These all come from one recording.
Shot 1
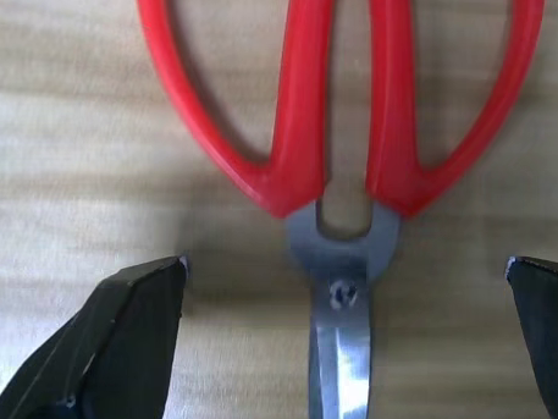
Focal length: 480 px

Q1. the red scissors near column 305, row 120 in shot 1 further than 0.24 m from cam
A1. No

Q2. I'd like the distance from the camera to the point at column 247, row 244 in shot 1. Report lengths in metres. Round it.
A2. 0.11

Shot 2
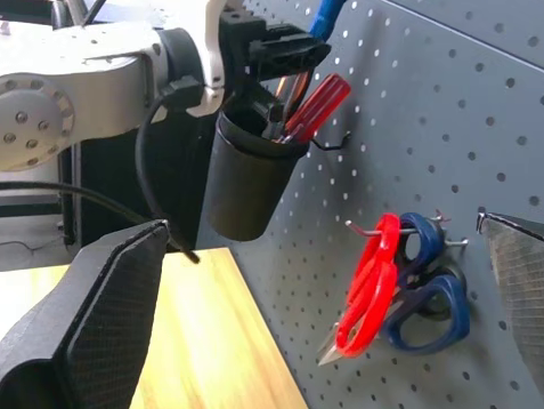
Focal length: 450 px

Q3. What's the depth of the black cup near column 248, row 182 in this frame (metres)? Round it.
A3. 0.38

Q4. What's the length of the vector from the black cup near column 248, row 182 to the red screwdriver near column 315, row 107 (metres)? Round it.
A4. 0.08

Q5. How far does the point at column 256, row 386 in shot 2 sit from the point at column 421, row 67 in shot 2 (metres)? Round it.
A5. 0.36

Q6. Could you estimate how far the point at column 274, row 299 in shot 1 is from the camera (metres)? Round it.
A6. 0.11

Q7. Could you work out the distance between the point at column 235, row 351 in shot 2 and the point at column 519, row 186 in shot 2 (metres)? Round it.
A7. 0.38

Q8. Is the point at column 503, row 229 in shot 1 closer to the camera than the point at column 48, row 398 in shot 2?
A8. No

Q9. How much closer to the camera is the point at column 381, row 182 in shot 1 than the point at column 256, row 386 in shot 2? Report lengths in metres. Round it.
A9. 0.38

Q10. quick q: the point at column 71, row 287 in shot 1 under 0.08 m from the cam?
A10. No

